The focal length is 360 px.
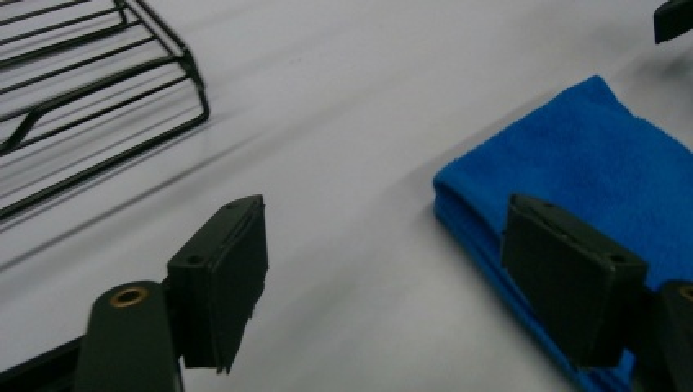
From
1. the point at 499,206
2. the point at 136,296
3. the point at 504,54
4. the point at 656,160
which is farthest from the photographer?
the point at 504,54

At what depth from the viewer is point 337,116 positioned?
0.694ft

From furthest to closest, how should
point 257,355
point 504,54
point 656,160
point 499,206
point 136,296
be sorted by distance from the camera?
point 504,54, point 656,160, point 499,206, point 257,355, point 136,296

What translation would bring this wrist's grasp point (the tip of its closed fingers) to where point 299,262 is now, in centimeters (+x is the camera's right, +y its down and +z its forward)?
(-3.1, 2.3, 4.9)

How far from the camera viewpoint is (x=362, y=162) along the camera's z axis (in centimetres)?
19.5

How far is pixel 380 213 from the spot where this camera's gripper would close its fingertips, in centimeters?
6.6

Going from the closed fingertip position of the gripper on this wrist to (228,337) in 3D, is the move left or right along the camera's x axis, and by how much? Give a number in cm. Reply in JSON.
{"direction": "left", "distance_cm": 3.4}

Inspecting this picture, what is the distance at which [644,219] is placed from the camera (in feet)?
0.546

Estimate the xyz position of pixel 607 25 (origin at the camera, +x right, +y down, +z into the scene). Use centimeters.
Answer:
(21.3, -14.0, 28.8)

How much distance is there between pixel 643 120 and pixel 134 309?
0.248 m

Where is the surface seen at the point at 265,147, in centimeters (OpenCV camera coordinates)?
(-4.5, -2.7, 19.6)

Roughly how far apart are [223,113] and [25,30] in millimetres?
153

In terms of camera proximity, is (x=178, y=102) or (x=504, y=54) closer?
(x=178, y=102)

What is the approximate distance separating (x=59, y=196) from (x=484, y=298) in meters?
0.206

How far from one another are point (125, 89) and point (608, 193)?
0.272m

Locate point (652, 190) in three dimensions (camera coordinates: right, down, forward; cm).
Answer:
(15.1, -0.3, 17.3)

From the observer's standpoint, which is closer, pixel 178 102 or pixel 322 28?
pixel 178 102

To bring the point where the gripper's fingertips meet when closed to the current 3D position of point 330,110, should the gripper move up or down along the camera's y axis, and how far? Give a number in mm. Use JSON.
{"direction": "up", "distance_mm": 59}

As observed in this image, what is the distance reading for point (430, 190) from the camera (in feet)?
0.618

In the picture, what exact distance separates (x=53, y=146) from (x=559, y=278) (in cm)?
23.3

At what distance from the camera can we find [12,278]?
0.149 m

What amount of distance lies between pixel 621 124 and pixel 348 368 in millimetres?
189

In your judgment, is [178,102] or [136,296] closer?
[136,296]

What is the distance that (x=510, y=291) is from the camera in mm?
151

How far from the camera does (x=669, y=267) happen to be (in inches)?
6.07

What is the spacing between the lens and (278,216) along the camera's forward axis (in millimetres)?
173

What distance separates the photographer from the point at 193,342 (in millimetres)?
68
